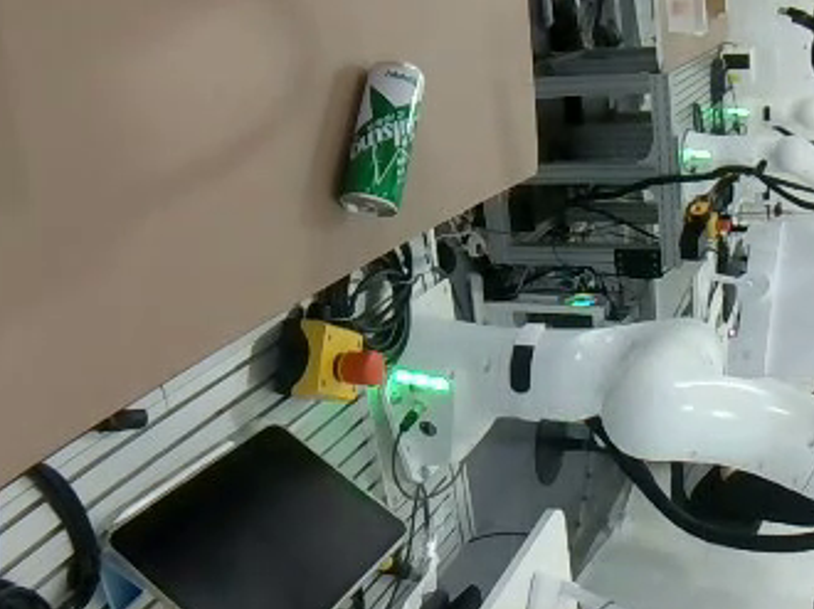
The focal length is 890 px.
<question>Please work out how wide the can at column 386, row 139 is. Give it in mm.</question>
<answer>That'd be about 53 millimetres.</answer>
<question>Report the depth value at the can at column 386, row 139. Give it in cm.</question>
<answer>73.1 centimetres, roughly.</answer>
